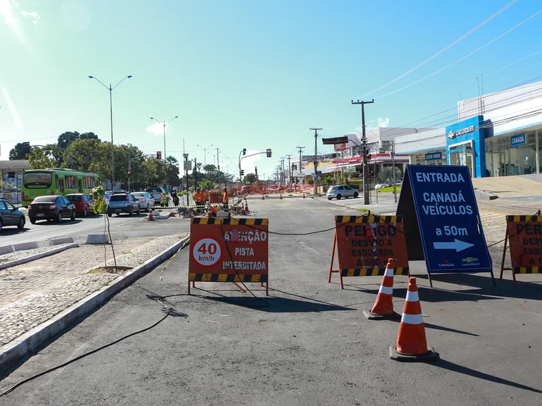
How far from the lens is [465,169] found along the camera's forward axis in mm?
9921

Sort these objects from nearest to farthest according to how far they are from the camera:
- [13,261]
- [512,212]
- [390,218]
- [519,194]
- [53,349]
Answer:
[53,349], [390,218], [13,261], [512,212], [519,194]

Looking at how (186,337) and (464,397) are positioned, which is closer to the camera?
(464,397)

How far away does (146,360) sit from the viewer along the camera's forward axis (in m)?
5.16

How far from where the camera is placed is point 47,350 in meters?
5.49

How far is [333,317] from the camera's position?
6850 mm

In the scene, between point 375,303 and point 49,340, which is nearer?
point 49,340

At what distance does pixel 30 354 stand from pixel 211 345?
2.05 m

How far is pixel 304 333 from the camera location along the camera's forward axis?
6.11m

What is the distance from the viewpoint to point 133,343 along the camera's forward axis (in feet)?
18.8

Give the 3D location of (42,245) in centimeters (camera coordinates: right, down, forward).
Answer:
(-798, 148, 1654)

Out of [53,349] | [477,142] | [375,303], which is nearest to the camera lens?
[53,349]

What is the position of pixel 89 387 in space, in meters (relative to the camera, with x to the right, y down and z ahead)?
(-1.68, 1.71, 4.41)

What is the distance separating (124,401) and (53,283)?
19.0 ft

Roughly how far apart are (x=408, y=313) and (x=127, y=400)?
3.04 metres

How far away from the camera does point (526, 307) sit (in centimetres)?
738

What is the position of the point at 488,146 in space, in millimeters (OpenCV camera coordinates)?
(22958, -6008, 52517)

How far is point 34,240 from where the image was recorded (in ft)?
60.7

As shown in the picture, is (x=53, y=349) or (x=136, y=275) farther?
(x=136, y=275)

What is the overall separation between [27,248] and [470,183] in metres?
12.7

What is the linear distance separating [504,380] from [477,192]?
1357 inches

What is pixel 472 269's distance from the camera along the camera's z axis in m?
9.12

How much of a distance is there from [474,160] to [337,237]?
4741cm
